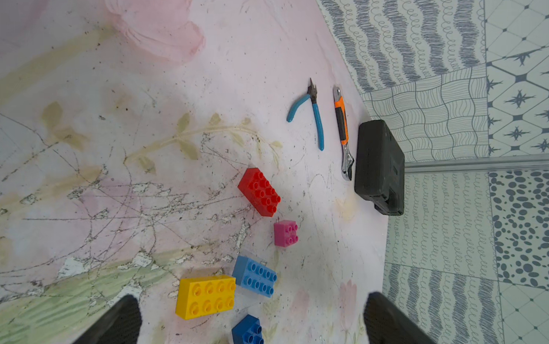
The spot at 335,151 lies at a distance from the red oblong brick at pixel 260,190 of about 0.298 metres.
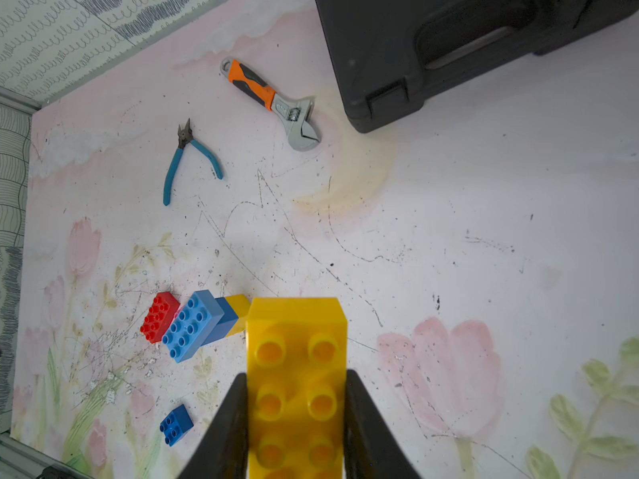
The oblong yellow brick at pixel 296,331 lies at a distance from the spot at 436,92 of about 0.256 metres.
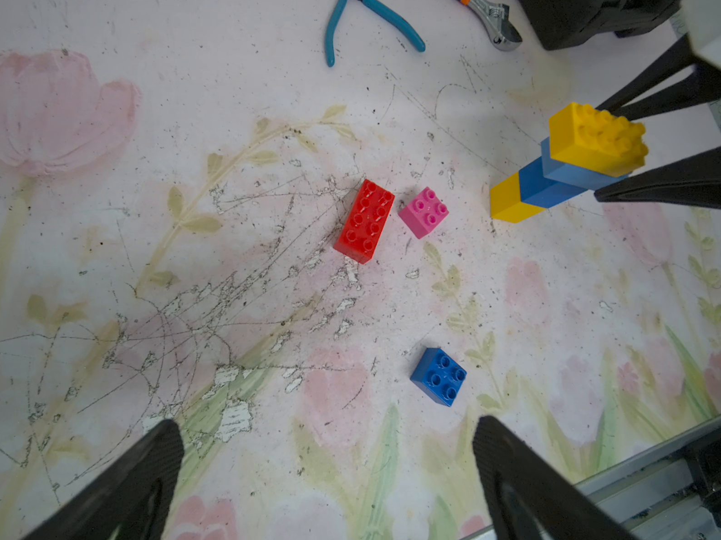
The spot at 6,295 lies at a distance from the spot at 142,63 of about 0.202 metres.
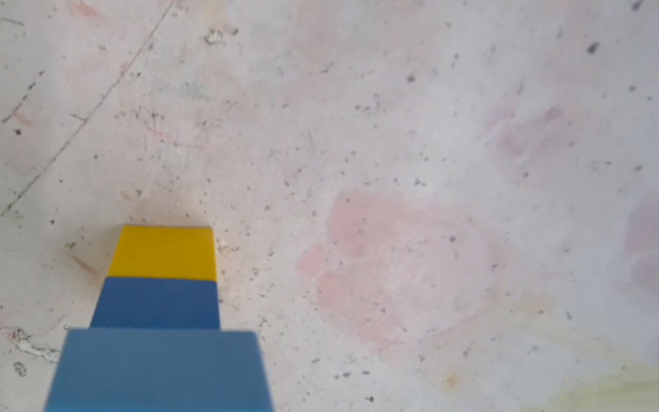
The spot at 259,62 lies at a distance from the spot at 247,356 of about 0.109 metres.
